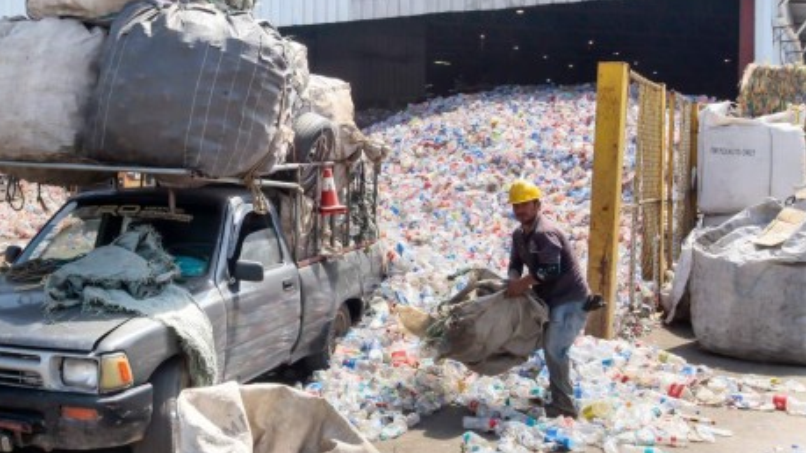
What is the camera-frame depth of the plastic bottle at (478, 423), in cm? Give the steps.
Edges: (462, 423), (499, 424)
Real size parallel to the image plane ≈ 24.6 cm
Size in the image = √((499 − 462)² + (424 − 423)²) = 37 px
Focal length ≈ 870 px
Depth = focal length × real size ÷ size in the image = 870 × 24.6 ÷ 37 = 578.4 cm
